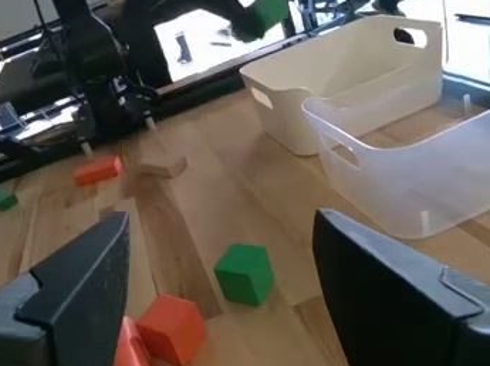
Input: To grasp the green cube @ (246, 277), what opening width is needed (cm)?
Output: 4.2 centimetres
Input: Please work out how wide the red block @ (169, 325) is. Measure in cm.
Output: 4.1 centimetres
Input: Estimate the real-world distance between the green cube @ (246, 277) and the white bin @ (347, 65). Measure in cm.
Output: 39.1 centimetres
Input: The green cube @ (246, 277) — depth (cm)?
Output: 31.5 centimetres
